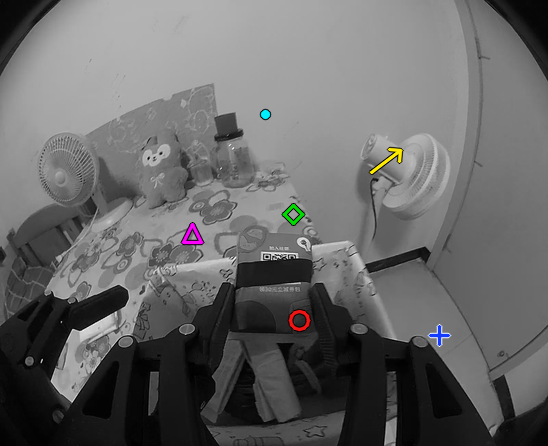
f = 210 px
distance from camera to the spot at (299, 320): 10.6cm
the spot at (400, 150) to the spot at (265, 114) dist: 40.7cm
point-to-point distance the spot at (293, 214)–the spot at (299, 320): 30.9cm
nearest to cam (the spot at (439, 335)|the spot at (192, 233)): the spot at (192, 233)
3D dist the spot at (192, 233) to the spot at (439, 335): 120.6cm
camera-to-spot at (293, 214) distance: 40.2cm
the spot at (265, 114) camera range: 54.9cm
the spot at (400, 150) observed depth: 48.9cm
